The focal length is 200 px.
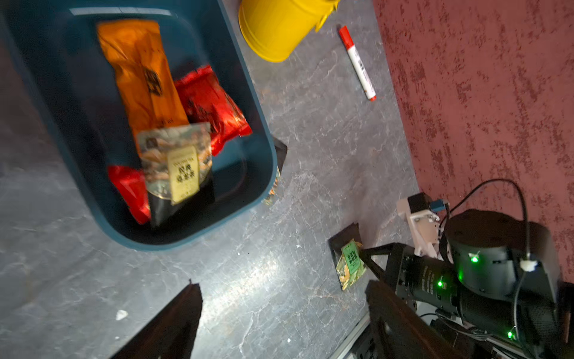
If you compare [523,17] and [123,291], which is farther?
[523,17]

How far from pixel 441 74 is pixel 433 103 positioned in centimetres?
6.0

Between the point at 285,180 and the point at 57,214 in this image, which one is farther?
the point at 285,180

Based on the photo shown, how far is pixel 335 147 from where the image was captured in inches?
14.66

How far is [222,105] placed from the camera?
220 mm

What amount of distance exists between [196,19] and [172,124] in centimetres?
12.9

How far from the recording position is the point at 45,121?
0.138 metres

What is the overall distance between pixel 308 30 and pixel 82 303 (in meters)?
0.373

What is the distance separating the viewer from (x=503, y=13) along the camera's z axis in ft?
1.189

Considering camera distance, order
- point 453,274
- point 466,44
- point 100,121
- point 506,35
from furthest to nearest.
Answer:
point 466,44, point 506,35, point 453,274, point 100,121

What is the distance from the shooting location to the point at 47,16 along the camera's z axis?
0.591 ft

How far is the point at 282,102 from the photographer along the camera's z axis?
0.318m

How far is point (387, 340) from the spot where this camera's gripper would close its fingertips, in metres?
0.045

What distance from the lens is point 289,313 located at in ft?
0.981

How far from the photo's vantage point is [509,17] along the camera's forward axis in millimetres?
359

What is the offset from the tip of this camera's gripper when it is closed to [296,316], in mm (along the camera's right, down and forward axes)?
(18, 145, 210)

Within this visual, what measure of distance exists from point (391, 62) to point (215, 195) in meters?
0.557

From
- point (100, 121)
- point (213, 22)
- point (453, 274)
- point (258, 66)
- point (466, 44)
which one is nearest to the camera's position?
point (100, 121)

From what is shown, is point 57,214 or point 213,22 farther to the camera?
point 213,22

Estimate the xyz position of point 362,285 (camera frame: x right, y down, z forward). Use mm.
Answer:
(148, 192, 384)

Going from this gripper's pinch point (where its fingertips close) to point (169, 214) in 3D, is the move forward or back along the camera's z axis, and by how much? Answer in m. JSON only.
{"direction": "forward", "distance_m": 0.097}

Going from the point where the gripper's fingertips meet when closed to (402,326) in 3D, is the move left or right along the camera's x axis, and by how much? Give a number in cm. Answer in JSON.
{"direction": "right", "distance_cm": 4.0}

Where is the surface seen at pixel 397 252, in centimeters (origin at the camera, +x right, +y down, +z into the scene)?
(15.6, 9.7, 27.9)

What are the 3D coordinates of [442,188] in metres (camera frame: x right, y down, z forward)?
(0.418, 0.025, 0.532)

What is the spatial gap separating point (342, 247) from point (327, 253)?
32mm

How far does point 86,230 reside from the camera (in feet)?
0.632

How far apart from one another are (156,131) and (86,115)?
0.300ft
